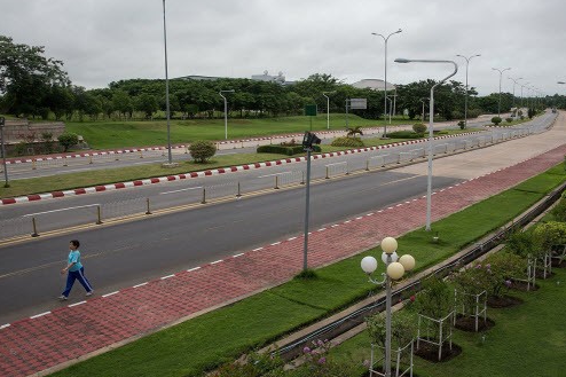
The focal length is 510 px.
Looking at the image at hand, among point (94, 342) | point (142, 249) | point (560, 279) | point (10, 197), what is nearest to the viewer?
point (94, 342)

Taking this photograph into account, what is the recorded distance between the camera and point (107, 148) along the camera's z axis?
4569 cm

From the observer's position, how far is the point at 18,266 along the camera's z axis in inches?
544

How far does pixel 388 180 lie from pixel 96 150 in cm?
2670

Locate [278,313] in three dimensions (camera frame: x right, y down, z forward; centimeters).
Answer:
(-8, 260, 1063)

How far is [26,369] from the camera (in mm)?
8707

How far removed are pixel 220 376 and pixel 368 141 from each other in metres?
45.1

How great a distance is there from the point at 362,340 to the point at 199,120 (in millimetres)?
60824

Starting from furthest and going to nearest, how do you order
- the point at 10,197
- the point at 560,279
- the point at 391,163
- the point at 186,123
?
1. the point at 186,123
2. the point at 391,163
3. the point at 10,197
4. the point at 560,279

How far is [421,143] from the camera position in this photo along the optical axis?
49606mm

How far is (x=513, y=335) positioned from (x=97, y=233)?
13.0 m

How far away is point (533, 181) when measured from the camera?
27.1 meters

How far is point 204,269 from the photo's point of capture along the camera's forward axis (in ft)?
44.3

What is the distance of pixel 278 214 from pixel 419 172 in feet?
47.6

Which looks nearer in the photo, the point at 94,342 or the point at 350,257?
the point at 94,342

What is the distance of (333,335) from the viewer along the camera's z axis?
1003 centimetres

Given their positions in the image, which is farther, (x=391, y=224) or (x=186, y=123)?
(x=186, y=123)

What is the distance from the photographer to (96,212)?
20.1 m

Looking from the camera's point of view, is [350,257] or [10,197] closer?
[350,257]

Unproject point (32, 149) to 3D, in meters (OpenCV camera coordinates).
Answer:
(-20.05, -3.13, 42.18)

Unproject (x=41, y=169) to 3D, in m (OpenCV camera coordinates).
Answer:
(-15.18, -1.23, 33.14)

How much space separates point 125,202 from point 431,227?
1225 cm

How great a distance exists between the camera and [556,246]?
46.2ft
